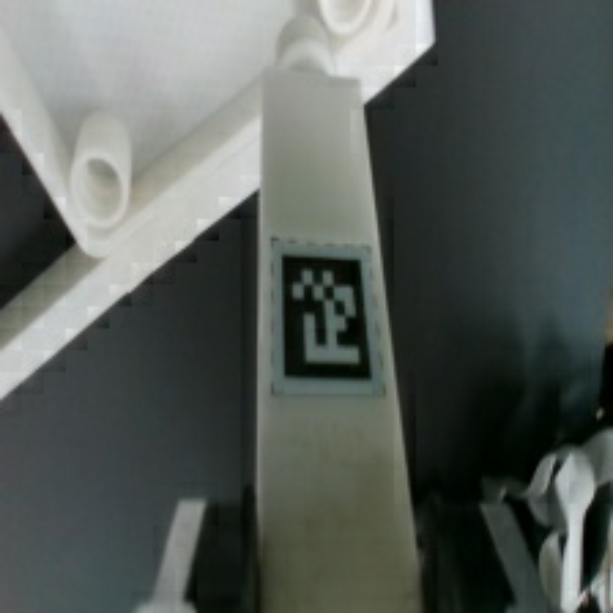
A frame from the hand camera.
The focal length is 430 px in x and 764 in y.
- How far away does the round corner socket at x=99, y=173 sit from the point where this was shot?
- 0.281 m
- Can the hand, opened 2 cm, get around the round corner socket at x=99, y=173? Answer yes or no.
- no
